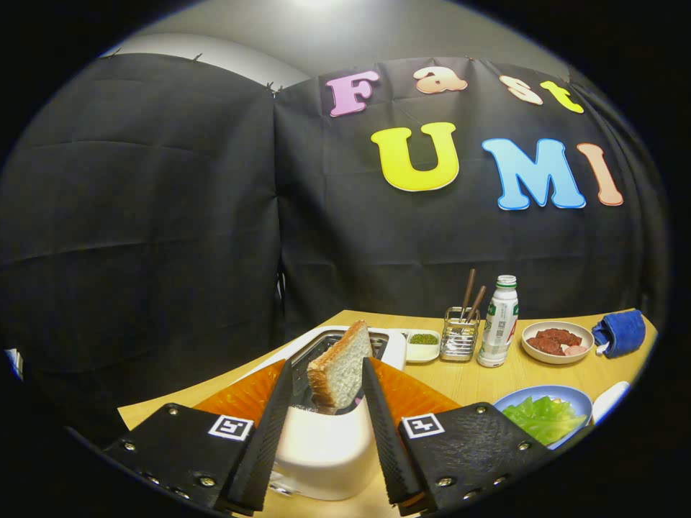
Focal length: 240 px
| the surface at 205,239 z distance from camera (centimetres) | 68.0 |
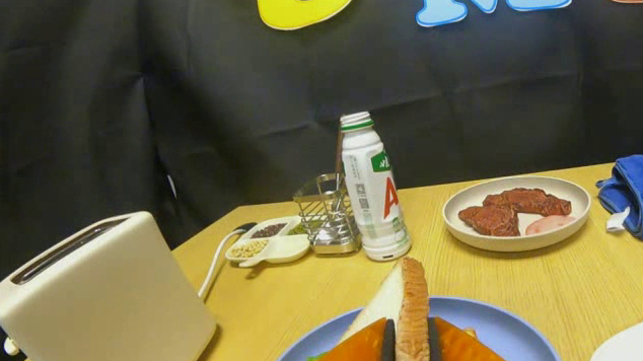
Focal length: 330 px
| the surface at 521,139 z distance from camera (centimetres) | 60.8 |
